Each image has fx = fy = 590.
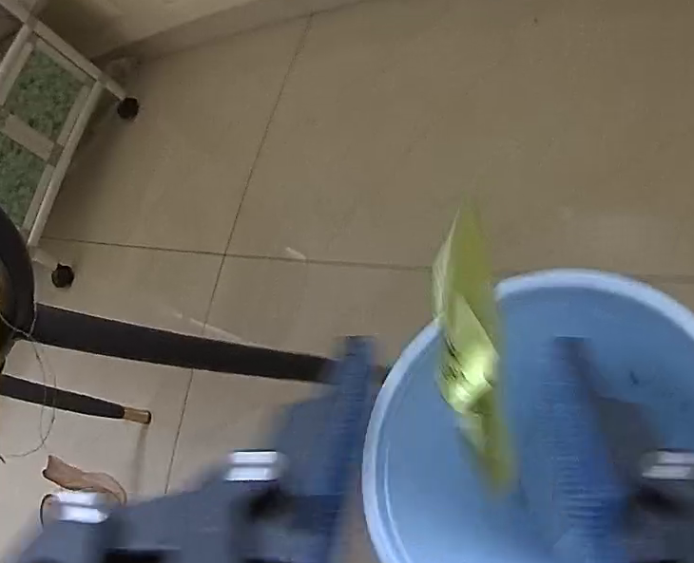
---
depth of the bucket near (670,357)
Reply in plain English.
32.2cm or so.
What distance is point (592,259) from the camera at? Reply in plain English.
Estimated at 58.5cm.
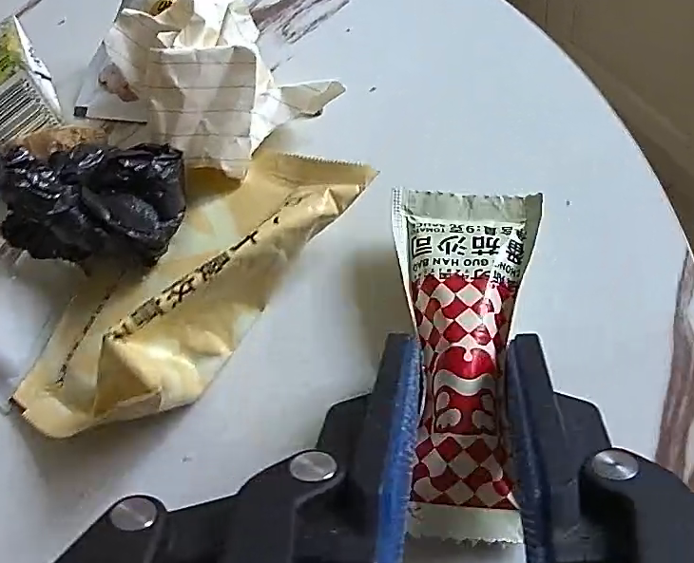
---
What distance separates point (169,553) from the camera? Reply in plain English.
Point (169,553) sits about 7.2cm away.
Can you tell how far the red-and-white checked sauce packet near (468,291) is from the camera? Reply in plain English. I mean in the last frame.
12.0cm, roughly.
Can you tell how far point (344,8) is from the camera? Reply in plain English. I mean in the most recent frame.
Around 21.1cm.
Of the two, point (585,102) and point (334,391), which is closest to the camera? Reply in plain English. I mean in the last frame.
Point (334,391) is in front.
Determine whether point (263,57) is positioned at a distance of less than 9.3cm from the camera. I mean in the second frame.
no
